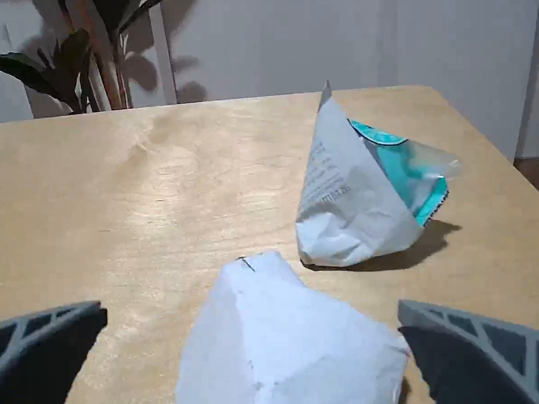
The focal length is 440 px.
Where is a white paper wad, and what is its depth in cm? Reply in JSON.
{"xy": [353, 218], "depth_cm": 25.1}
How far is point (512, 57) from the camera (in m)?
1.45
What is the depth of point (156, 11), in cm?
147.2
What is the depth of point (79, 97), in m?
1.38
